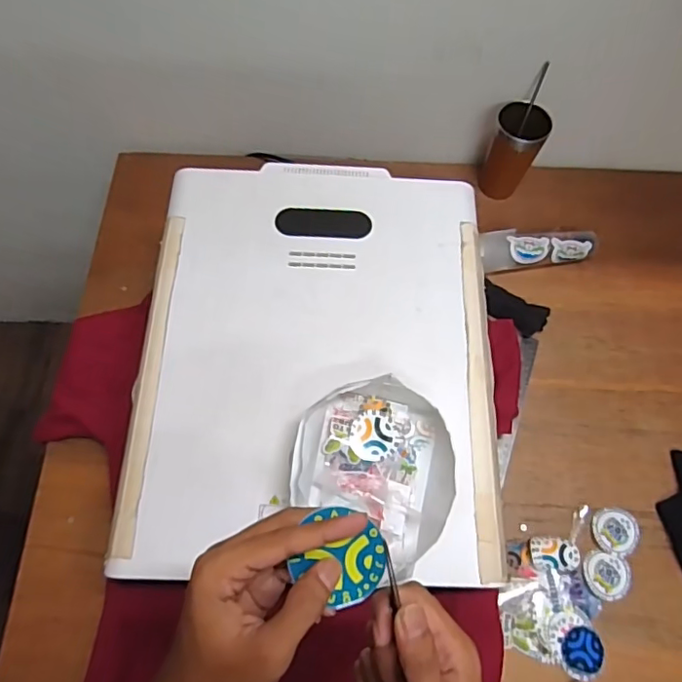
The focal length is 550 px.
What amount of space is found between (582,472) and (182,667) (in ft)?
2.043

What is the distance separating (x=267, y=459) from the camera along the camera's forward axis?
1.918ft

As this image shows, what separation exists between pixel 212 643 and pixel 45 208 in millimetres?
1682

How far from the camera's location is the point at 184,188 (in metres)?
0.721

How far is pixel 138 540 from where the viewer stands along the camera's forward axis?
54.5cm

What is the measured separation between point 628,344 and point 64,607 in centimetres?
88.0

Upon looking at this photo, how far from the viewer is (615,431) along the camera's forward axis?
0.777 m

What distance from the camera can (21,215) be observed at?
1.620m

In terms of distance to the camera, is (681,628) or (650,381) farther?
(650,381)

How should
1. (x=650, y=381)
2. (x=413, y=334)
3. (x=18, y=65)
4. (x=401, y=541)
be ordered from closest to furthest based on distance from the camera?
(x=401, y=541)
(x=413, y=334)
(x=650, y=381)
(x=18, y=65)

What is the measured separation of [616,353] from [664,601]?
0.347 metres

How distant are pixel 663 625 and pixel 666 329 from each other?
0.434 meters

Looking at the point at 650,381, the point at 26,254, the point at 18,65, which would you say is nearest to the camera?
the point at 650,381

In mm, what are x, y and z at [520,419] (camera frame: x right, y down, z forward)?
(258, 113, 784)

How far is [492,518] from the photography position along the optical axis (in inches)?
22.47

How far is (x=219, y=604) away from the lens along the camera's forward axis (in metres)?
0.300

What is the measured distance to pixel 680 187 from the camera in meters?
1.020

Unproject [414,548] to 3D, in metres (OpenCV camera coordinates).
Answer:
(0.074, 0.209, 0.551)

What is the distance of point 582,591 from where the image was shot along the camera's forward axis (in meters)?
0.699

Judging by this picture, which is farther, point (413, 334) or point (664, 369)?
point (664, 369)

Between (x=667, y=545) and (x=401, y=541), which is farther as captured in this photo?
(x=667, y=545)

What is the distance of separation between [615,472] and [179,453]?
1.930ft

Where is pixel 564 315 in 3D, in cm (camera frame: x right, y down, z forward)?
(35.2, -4.1, 85.9)
